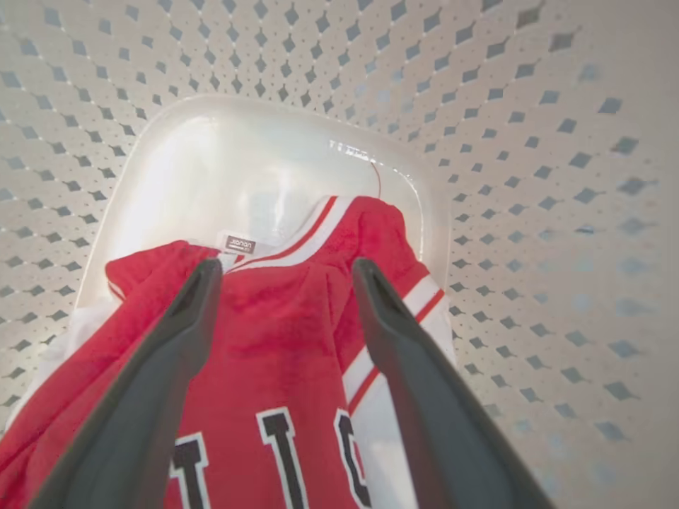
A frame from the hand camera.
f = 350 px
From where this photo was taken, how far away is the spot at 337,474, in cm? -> 13.3 cm
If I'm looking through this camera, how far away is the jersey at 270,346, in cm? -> 14.5 cm
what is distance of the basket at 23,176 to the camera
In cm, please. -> 11.0 cm
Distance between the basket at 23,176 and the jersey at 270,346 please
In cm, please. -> 11.4 cm
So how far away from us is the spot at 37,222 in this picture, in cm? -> 12.2 cm
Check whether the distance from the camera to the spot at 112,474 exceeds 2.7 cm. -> Yep
